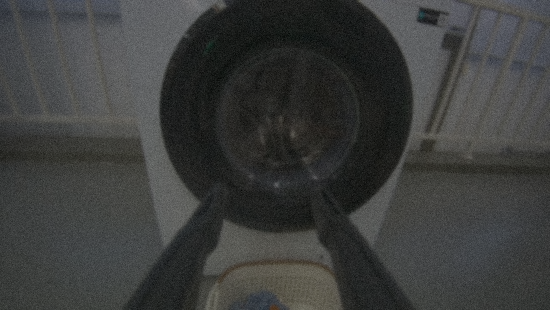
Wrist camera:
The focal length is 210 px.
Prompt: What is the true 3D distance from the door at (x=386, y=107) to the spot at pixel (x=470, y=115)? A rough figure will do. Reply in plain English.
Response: The distance separating the door at (x=386, y=107) and the spot at pixel (x=470, y=115) is roughly 133 cm.

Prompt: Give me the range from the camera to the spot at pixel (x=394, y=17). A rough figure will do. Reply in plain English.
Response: The distance from the camera to the spot at pixel (x=394, y=17) is 37 cm.

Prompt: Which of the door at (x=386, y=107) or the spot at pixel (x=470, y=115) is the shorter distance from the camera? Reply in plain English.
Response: The nearer to the camera, of the door at (x=386, y=107) and the spot at pixel (x=470, y=115), is the door at (x=386, y=107).

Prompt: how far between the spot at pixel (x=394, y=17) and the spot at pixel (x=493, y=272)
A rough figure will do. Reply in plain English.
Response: The spot at pixel (x=394, y=17) and the spot at pixel (x=493, y=272) sit about 84 cm from each other.

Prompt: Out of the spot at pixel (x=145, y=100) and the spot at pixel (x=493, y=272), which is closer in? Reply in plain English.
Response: The nearer to the camera, of the spot at pixel (x=145, y=100) and the spot at pixel (x=493, y=272), is the spot at pixel (x=145, y=100).

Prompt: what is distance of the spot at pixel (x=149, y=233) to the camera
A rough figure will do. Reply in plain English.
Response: The camera is separated from the spot at pixel (x=149, y=233) by 71 cm.

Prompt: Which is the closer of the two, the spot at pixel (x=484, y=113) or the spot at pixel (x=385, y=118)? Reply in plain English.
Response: Weighing the spot at pixel (x=484, y=113) against the spot at pixel (x=385, y=118) for camera distance, the nearer is the spot at pixel (x=385, y=118).

